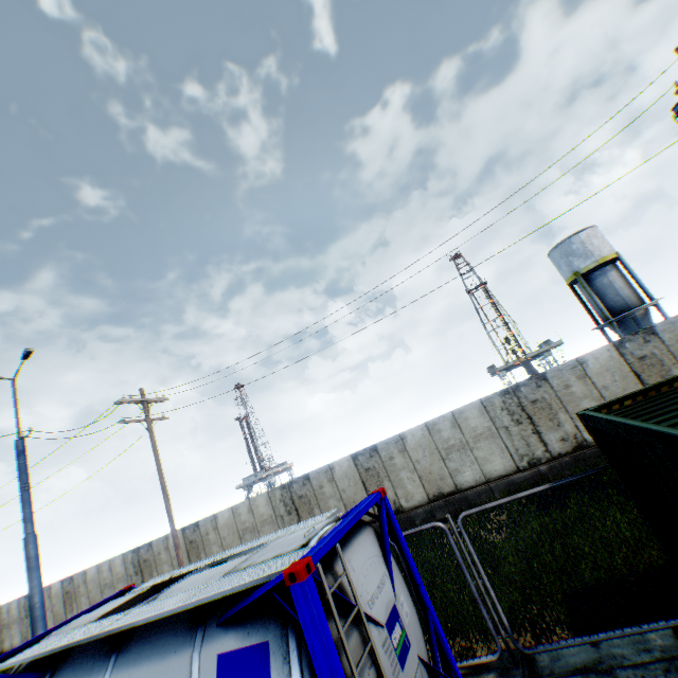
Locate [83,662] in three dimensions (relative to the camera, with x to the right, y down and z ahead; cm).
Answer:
(-363, 459, 480)

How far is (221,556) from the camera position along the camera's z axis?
21.0 ft

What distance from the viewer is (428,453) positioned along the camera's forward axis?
554 inches

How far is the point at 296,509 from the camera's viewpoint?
632 inches

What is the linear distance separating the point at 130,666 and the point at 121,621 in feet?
1.74

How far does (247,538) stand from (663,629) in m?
16.3

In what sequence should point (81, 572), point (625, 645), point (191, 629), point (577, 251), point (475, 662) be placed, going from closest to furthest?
1. point (191, 629)
2. point (625, 645)
3. point (475, 662)
4. point (81, 572)
5. point (577, 251)

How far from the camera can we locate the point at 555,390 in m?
12.6

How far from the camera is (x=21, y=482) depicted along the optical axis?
31.2 ft

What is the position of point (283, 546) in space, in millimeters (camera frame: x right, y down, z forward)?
(-793, 2954, 4836)

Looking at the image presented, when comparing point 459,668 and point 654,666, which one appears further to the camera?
point 459,668

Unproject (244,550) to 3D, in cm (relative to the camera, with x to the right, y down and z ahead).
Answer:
(-169, 378, 606)

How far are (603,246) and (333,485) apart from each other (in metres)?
28.7

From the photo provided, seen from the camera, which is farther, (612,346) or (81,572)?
(81,572)

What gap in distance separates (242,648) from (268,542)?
203 centimetres

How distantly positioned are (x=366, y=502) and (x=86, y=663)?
4477mm

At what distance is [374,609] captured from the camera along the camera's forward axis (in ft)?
13.4

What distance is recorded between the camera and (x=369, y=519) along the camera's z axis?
1465 cm

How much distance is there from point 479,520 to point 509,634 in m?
7.17

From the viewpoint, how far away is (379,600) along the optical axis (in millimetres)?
4250

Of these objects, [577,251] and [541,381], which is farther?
[577,251]

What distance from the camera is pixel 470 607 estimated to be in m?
6.39

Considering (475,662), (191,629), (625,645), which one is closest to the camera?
(191,629)
